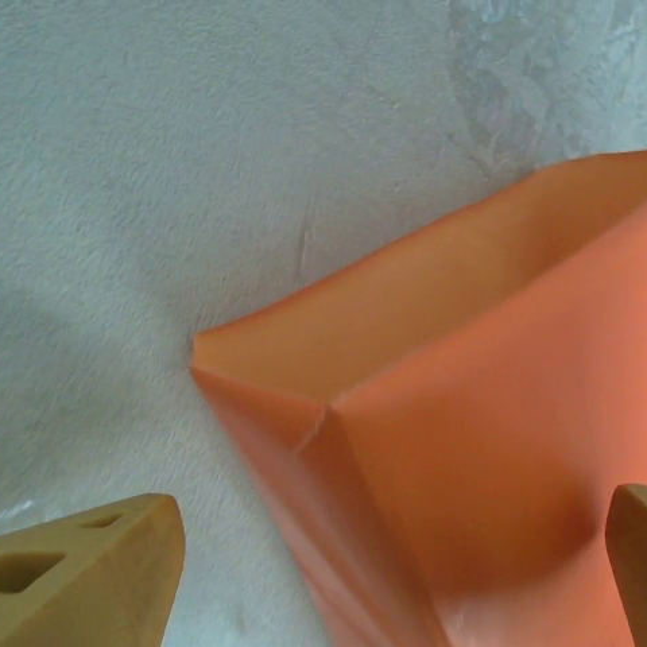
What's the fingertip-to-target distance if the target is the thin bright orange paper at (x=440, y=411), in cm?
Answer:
about 2.9 cm
